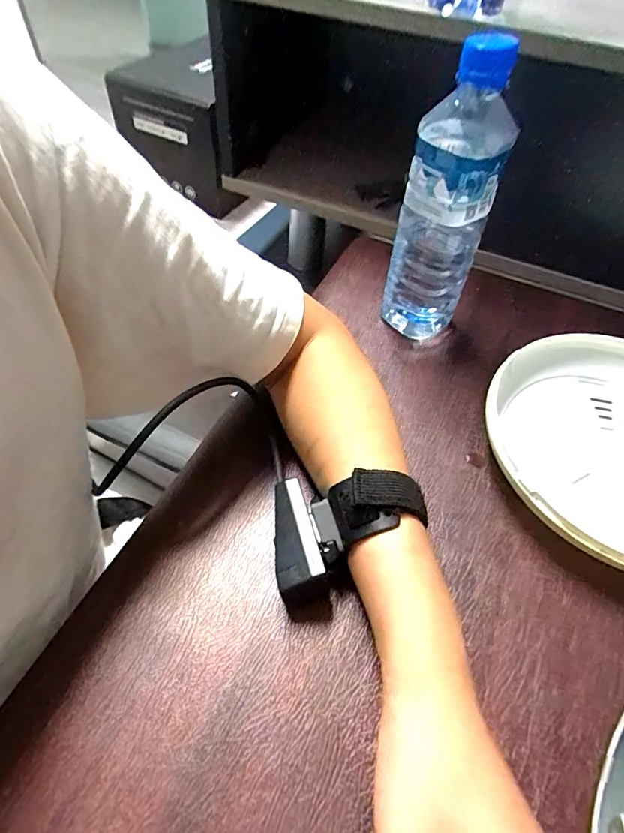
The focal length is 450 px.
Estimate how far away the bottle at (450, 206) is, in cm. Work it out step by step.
Edge pixels: (502, 33), (397, 332)
Physical span ≈ 25.3 cm
Span in pixels = √((502 - 397)² + (332 - 33)²) = 317 px
Depth = focal length · physical span / span in pixels = 450 · 25.3 / 317 = 35.9 cm
